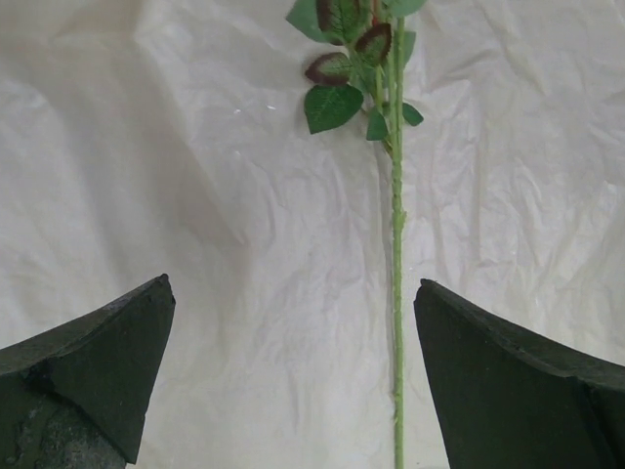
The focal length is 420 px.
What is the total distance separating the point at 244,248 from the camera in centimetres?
24.0

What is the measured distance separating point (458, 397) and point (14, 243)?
19.2cm

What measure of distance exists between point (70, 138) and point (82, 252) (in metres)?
0.054

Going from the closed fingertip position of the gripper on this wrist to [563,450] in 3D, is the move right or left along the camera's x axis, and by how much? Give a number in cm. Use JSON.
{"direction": "right", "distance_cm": 4.8}

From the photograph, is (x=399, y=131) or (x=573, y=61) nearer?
(x=399, y=131)

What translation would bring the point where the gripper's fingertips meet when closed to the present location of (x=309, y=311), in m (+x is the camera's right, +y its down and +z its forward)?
(0.004, 0.029, 0.112)

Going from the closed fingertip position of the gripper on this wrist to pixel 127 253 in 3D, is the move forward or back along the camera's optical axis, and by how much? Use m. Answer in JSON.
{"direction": "forward", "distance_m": 0.054}

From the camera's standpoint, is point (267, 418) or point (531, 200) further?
point (531, 200)

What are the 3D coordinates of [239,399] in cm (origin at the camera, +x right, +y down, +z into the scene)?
(-4.5, 10.1, 25.6)

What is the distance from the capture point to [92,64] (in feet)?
0.588

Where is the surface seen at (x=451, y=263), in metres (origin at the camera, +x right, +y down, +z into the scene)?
(0.093, 0.019, 0.286)

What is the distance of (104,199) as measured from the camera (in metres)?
0.190

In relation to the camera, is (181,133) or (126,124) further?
(181,133)

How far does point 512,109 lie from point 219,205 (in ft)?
0.666

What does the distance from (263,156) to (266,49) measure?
5.6 centimetres

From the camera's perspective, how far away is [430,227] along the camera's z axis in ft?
0.909

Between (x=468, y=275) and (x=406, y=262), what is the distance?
0.162 ft

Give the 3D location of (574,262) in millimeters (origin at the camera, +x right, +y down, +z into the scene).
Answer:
(194, 21, 316)

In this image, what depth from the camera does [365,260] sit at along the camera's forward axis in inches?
10.48

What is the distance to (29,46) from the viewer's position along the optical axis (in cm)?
16.0

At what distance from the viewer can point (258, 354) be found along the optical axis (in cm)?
25.6

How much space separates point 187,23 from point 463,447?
0.678 ft

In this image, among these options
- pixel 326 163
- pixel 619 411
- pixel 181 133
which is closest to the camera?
pixel 619 411

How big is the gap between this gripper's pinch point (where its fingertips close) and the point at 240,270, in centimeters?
9.8

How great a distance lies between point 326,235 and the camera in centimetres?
25.5

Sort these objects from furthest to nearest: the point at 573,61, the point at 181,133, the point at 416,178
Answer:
the point at 573,61
the point at 416,178
the point at 181,133

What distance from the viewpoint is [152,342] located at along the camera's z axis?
0.414 ft
